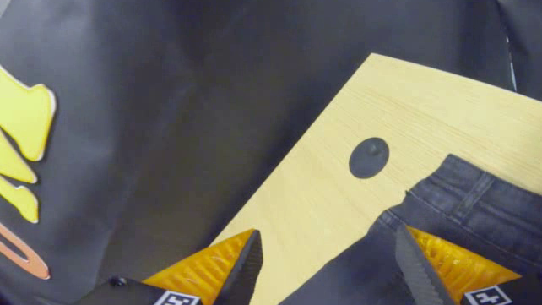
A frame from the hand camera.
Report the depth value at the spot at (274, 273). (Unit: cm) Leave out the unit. 33.9
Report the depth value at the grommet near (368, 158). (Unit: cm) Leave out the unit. 30.8
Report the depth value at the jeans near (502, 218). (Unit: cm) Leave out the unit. 12.9
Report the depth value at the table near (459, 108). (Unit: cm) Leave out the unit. 22.8
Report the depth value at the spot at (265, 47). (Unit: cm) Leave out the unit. 37.6
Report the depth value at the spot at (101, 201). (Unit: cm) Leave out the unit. 39.3
